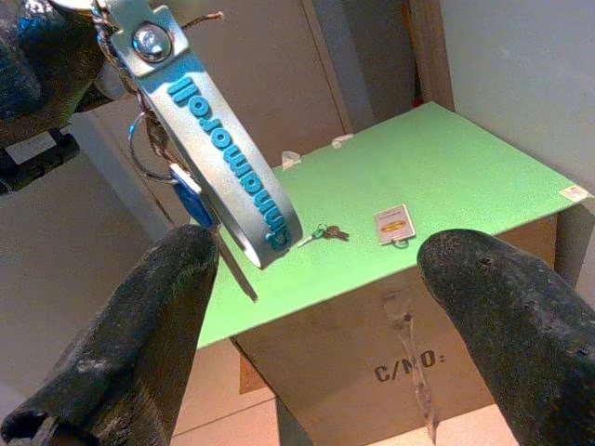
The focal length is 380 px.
please estimate depth for the point at (408,167)
a: 69.4 cm b: 45.9 cm
a: 69.4 cm
Is the point at (157,257) in excess of 14 cm from the lens?
a: No b: Yes
a: No
I want to know how far the point at (257,358) is from the camera.
a: 126.1 cm b: 59.8 cm c: 561.7 cm d: 266.2 cm
b: 59.8 cm
How long would a straight line from the point at (408,167) to the point at (571,65) be?
a: 64.1 cm b: 29.3 cm
b: 29.3 cm
